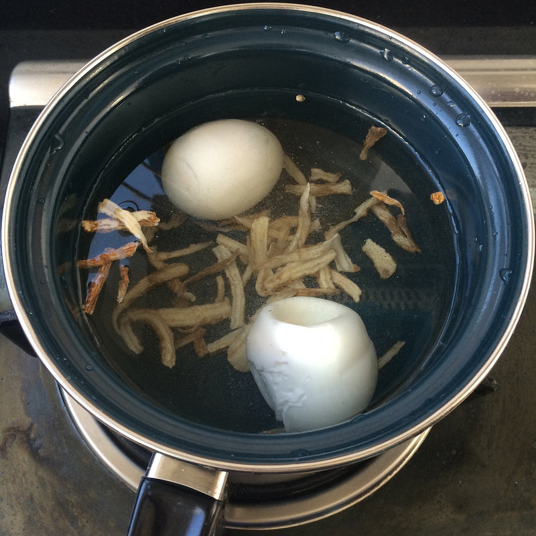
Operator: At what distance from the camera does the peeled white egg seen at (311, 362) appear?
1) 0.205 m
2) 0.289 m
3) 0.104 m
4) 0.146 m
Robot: 2)
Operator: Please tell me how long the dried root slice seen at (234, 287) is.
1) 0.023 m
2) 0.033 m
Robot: 2)
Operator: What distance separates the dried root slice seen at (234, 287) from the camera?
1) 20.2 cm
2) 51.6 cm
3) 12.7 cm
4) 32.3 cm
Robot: 4)
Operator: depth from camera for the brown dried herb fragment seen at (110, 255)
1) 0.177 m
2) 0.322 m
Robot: 2)
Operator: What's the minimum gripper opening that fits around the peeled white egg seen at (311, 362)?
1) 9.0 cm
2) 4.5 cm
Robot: 2)
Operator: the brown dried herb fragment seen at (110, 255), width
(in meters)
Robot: 0.006 m
